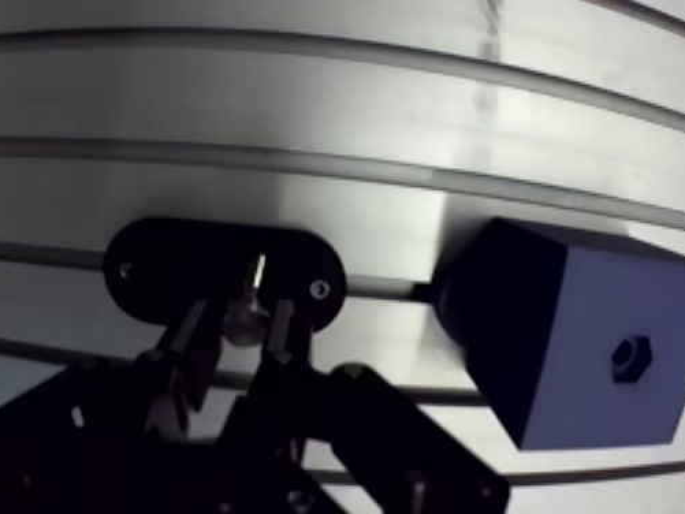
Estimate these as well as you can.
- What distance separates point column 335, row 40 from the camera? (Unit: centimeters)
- Approximately 20.8 cm.
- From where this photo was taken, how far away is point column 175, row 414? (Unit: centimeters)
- Approximately 12.8 cm.
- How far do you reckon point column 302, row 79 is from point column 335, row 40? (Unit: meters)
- Approximately 0.023 m.
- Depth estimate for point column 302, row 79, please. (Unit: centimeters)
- Approximately 20.6 cm.
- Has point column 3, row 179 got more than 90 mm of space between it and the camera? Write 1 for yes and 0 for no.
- 1
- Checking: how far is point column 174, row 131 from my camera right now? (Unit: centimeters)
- Approximately 20.7 cm.
